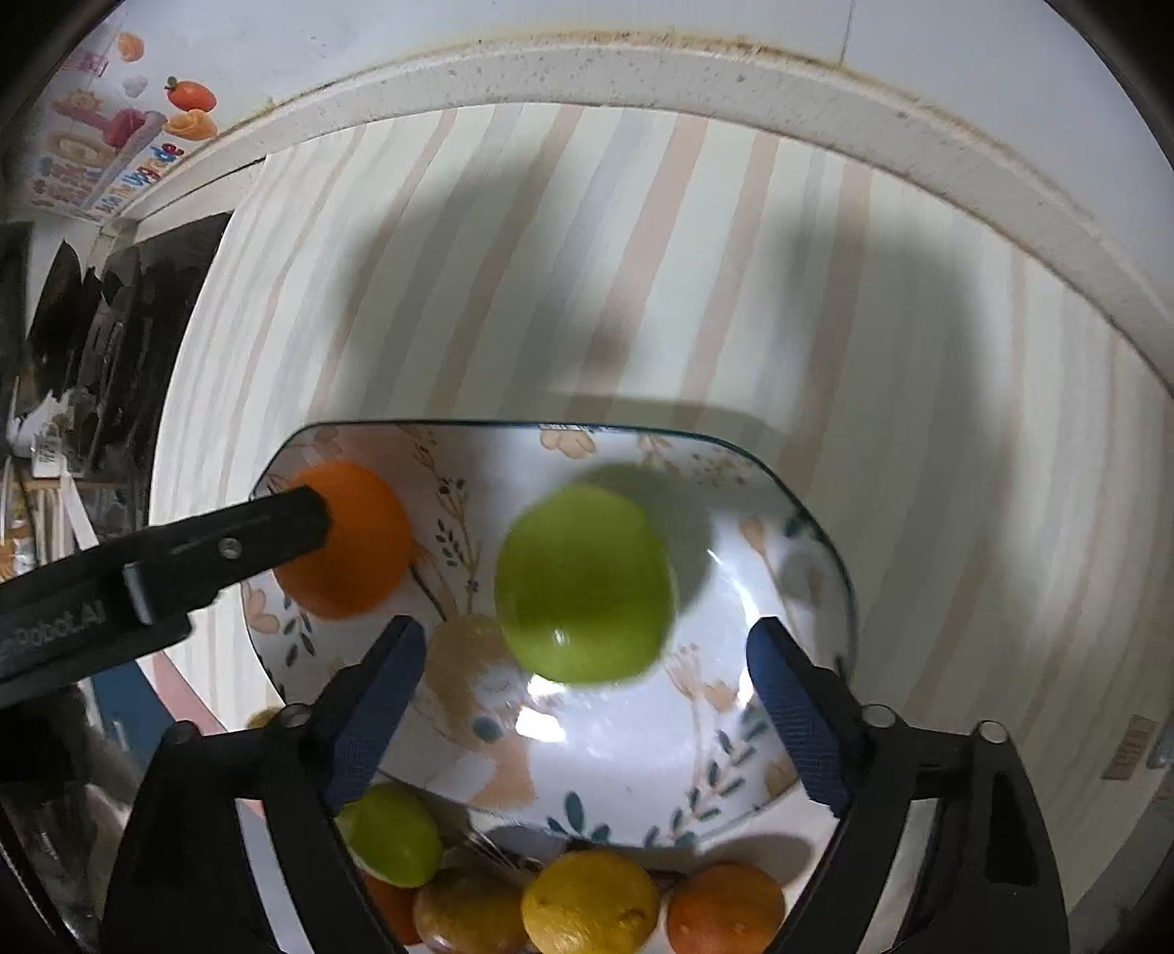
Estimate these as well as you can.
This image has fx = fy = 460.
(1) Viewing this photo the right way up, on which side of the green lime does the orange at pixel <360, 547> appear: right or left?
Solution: left
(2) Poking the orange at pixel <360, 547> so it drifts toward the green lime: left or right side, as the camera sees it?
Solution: left
